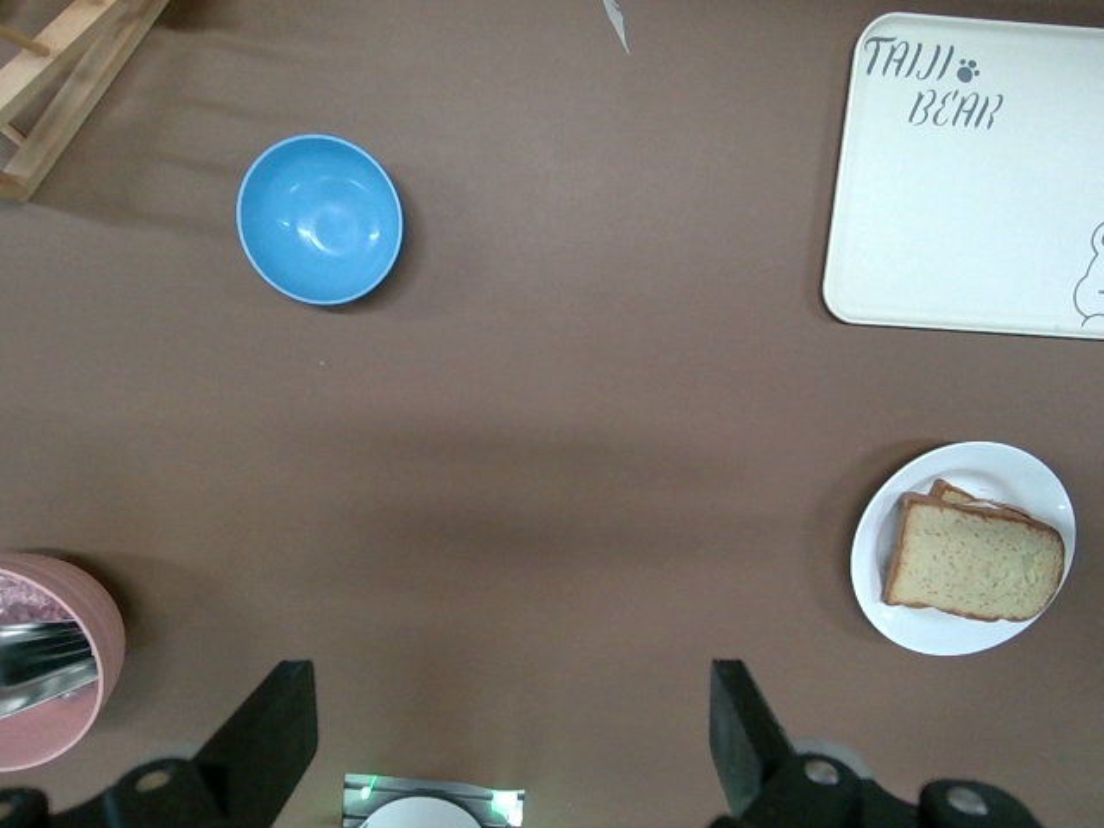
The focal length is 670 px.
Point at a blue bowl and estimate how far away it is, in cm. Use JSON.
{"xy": [319, 211], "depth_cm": 57.8}
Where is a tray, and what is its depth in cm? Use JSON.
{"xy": [968, 214], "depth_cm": 60.9}
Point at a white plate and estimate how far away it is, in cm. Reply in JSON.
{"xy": [1003, 473], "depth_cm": 64.2}
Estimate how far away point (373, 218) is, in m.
0.578
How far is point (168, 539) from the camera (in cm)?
64.9
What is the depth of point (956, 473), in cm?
64.9
